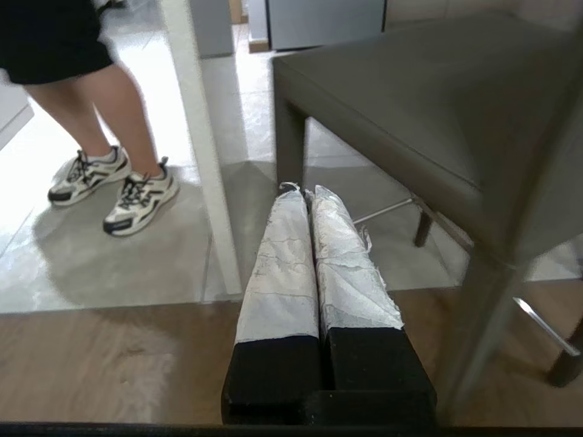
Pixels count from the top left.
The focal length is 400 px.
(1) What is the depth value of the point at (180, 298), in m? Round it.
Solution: around 0.94 metres
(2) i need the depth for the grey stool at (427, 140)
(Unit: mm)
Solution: around 383 millimetres
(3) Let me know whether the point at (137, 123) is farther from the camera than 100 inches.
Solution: no
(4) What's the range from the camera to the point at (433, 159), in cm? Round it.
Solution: around 36 centimetres
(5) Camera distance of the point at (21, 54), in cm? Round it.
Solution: around 86 centimetres
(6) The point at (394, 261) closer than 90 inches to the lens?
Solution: yes
